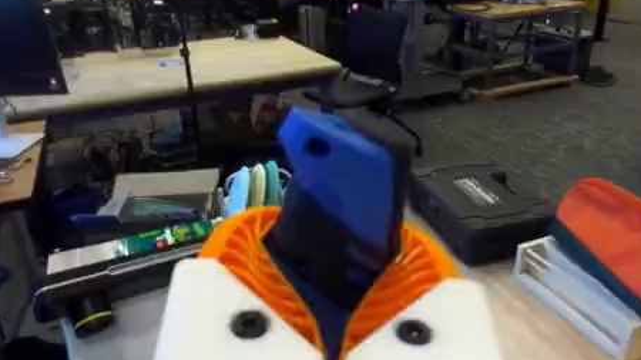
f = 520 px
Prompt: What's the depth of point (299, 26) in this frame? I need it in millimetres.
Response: 4692 millimetres

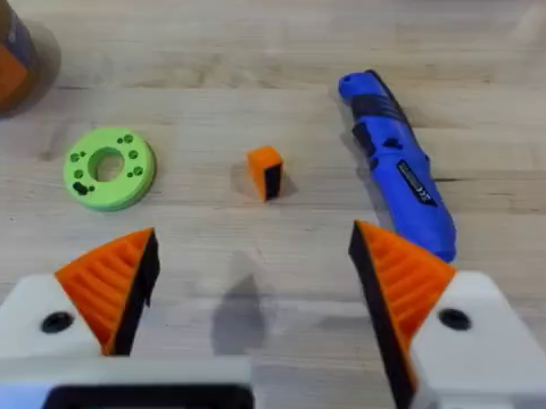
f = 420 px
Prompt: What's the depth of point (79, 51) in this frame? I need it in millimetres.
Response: 469 millimetres

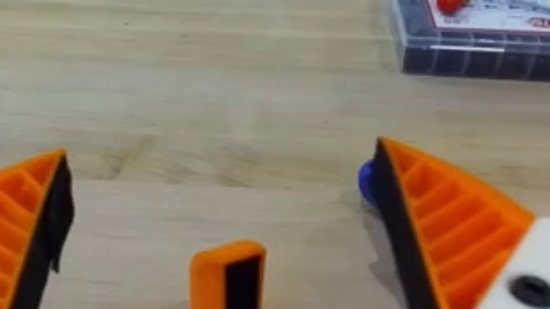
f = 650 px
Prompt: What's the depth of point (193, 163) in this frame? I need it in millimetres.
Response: 417 millimetres

